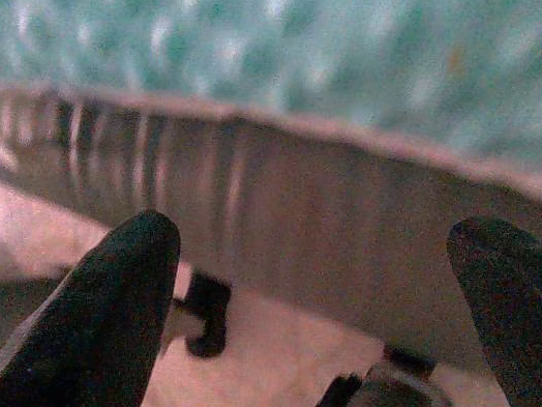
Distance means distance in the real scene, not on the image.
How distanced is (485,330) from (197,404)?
80.3 centimetres

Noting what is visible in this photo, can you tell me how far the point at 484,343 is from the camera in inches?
3.66

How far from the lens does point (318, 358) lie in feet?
2.30

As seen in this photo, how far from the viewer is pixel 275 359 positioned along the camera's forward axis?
0.73 m

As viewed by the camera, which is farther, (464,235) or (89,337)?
(464,235)

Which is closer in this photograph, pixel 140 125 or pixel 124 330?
pixel 124 330

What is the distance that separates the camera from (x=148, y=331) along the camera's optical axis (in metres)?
0.08

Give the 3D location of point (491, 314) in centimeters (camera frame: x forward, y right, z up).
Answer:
(8.5, 4.6, -2.3)

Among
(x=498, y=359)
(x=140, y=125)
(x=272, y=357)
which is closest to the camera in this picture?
(x=498, y=359)

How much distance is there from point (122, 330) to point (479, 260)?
2.80 inches

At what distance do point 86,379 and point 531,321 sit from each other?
0.232 feet

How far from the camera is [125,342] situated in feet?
0.23

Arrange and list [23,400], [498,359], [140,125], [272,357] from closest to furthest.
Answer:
1. [23,400]
2. [498,359]
3. [140,125]
4. [272,357]

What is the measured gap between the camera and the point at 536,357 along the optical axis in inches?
2.74

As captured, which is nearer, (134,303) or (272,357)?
(134,303)

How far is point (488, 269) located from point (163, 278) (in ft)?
0.22

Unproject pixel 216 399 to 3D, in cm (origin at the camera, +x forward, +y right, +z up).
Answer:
(77.5, -10.0, -36.1)

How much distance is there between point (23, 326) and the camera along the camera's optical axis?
0.07m

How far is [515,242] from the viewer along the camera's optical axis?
8.1 centimetres

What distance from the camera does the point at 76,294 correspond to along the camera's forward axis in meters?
0.07

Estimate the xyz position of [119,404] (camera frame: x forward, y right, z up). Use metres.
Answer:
(0.068, -0.024, -0.032)

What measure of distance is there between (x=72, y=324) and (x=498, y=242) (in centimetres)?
7.9
